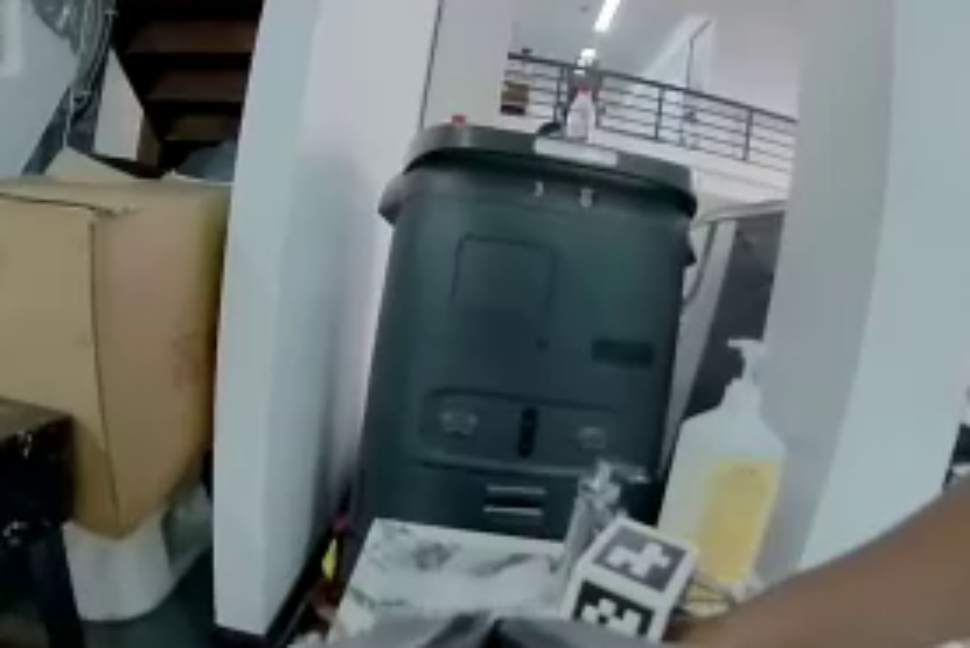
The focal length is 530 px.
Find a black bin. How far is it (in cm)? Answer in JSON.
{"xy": [520, 338], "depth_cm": 87.2}
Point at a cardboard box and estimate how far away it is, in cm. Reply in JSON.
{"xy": [43, 338], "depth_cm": 56.5}
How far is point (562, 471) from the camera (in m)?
0.91
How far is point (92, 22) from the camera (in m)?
1.14
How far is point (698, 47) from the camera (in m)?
5.04
